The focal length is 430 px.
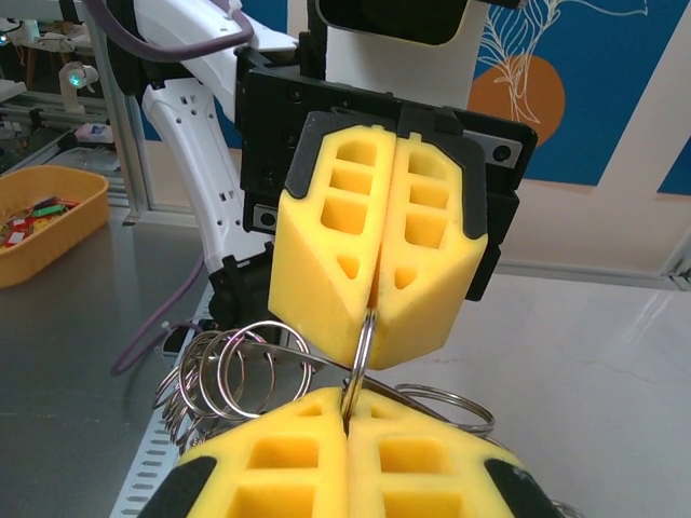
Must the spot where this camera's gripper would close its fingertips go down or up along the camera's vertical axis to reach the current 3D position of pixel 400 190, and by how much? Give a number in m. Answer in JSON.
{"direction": "up", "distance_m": 0.051}

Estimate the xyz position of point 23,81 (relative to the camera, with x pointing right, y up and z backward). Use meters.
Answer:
(-0.828, 0.460, -1.087)

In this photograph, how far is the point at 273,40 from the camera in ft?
1.031

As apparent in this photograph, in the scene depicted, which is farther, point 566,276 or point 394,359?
point 566,276

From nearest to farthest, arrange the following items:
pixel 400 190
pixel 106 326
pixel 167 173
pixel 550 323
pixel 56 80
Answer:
pixel 400 190 → pixel 106 326 → pixel 550 323 → pixel 167 173 → pixel 56 80

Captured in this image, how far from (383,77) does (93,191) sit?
2.301ft

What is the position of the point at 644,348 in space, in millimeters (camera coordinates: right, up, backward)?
(435, -129, -607)

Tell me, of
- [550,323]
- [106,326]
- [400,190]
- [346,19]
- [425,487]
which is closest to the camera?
[425,487]

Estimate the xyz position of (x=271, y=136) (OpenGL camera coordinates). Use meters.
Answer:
(-0.024, 0.042, -0.145)

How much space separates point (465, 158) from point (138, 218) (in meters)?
0.729

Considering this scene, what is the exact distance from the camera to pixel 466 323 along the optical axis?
0.609 m

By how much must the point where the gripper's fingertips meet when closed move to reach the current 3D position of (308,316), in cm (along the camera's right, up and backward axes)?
(-0.9, 2.1, -0.1)

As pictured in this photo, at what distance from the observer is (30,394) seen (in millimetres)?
450

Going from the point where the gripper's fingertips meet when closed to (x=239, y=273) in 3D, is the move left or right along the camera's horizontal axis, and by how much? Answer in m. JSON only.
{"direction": "left", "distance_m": 0.104}

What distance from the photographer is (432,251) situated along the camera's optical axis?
3.70 inches

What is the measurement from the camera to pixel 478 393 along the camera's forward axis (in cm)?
51.4

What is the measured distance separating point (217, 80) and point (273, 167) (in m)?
0.191

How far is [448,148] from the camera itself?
0.390 ft

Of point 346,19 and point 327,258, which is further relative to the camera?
point 346,19

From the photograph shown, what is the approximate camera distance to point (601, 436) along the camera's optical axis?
1.582 feet

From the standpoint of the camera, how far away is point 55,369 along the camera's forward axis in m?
0.477

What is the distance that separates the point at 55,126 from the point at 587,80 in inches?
44.91

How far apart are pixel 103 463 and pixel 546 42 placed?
0.745m

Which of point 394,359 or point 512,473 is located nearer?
point 512,473

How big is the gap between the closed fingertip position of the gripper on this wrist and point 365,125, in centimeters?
7.7

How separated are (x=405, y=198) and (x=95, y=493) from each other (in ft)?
1.416

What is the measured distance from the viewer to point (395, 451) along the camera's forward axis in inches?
2.79
